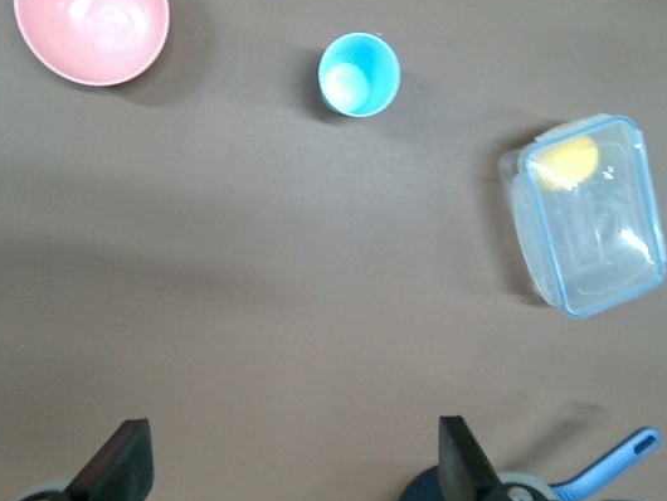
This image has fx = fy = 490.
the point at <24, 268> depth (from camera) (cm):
52.2
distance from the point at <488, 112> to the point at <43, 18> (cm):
47.1
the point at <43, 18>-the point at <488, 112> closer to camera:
point at <43, 18>
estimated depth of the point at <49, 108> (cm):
49.9
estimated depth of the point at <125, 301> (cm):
54.2
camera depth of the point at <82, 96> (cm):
50.1
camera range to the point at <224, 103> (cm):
52.1
